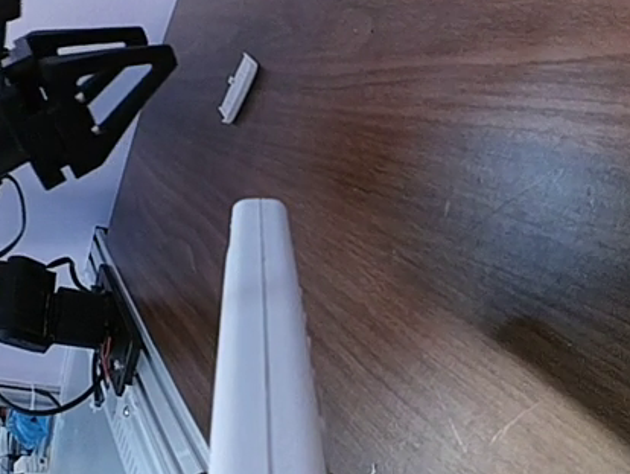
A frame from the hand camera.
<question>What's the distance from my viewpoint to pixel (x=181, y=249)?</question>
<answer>Approximately 16.2 in</answer>
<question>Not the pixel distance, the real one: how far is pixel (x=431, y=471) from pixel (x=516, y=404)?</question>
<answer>Approximately 1.7 in</answer>
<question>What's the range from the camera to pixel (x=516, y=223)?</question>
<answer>Approximately 6.7 in</answer>
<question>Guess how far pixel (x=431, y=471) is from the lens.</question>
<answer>Approximately 6.9 in</answer>
